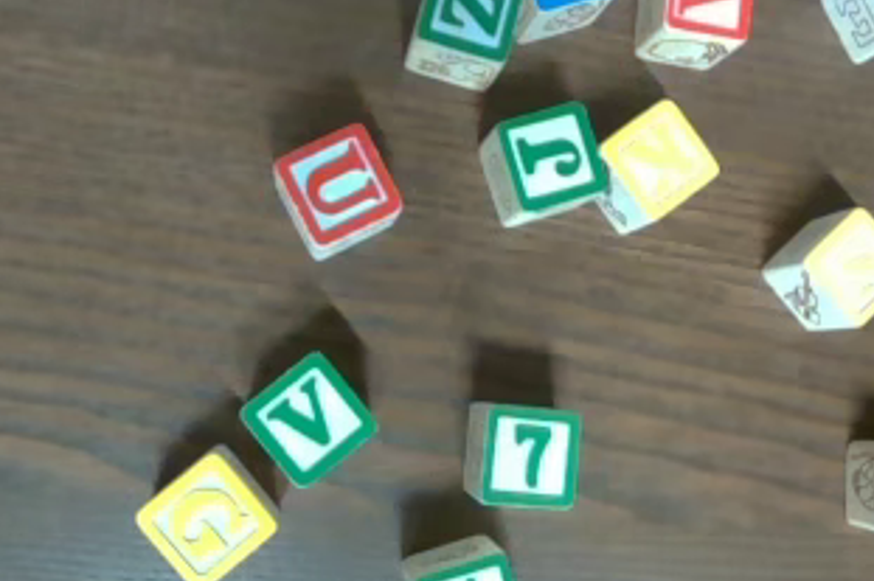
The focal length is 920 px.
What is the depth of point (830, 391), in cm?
33.1
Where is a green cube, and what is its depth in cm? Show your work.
Pixel: (310, 419)
Opposite edges: (276, 379), (341, 460)
Size in the image = √((341 - 276)² + (460 - 379)²) = 104 px
Real size ≈ 3.1 cm
Distance from the camera = focal length × real size / size in the image = 920 × 3.1 / 104 = 27.4 cm
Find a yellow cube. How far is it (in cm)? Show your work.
Pixel: (209, 515)
Opposite edges: (164, 558), (254, 481)
Size in the image = √((254 - 164)² + (558 - 481)²) = 118 px
Real size ≈ 3.3 cm
Distance from the camera = focal length × real size / size in the image = 920 × 3.3 / 118 = 25.7 cm
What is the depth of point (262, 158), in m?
0.303
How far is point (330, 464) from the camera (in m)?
0.271
